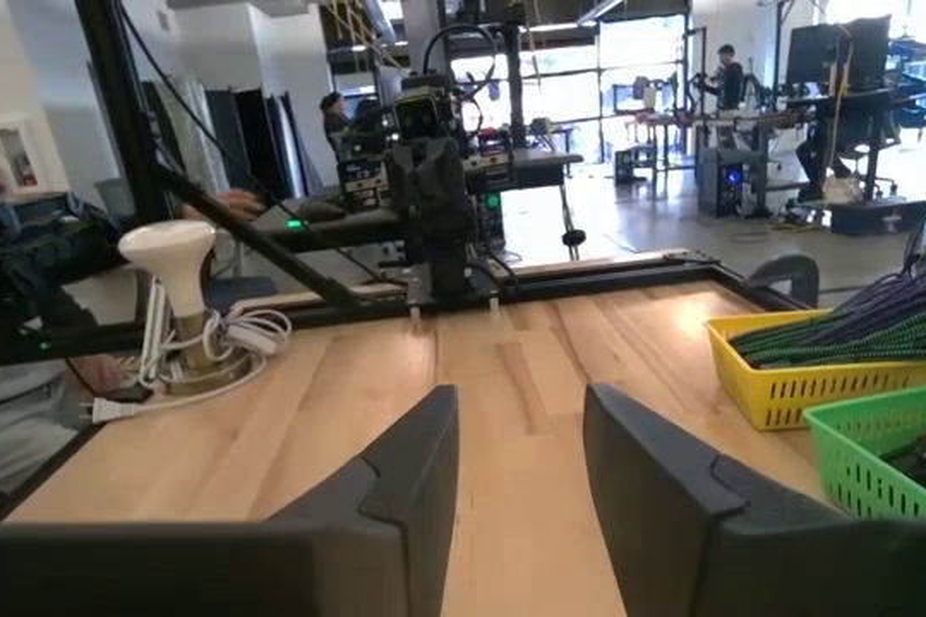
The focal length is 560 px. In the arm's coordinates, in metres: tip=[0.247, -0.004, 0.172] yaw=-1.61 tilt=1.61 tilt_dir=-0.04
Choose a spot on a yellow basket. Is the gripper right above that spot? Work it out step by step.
Yellow basket: at (772, 395)
Going straight down, the gripper lands: below the picture
Offset right in the picture ≈ 0.195 m
Offset up in the picture ≈ 0.266 m
Picture right, in the arm's axes = (cos(yaw), sin(yaw)) = (cos(-1.61), sin(-1.61)) = (-0.039, -0.999)
Picture up, in the arm's axes = (-sin(yaw), cos(yaw)) = (0.999, -0.039)
Move = offset right * picture right + offset up * picture up = 0.195 * (-0.039, -0.999) + 0.266 * (0.999, -0.039) = (0.258, -0.205) m
Goal = tip + move = (0.247, -0.004) + (0.258, -0.205) = (0.505, -0.209) m
Length of the move = sqrt(0.258^2 + (-0.205)^2) = 0.330 m
Lined up (within 0.02 m)? 0.330 >= 0.02, so no
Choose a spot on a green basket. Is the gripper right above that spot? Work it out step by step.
Green basket: at (863, 427)
Going straight down, the gripper lands: below the picture
Offset right in the picture ≈ 0.221 m
Offset up in the picture ≈ 0.207 m
Picture right, in the arm's axes = (cos(yaw), sin(yaw)) = (cos(-1.61), sin(-1.61)) = (-0.039, -0.999)
Picture up, in the arm's axes = (-sin(yaw), cos(yaw)) = (0.999, -0.039)
Move = offset right * picture right + offset up * picture up = 0.221 * (-0.039, -0.999) + 0.207 * (0.999, -0.039) = (0.198, -0.229) m
Goal = tip + move = (0.247, -0.004) + (0.198, -0.229) = (0.445, -0.233) m
Length of the move = sqrt(0.198^2 + (-0.229)^2) = 0.303 m
Lined up (within 0.02 m)? 0.303 >= 0.02, so no
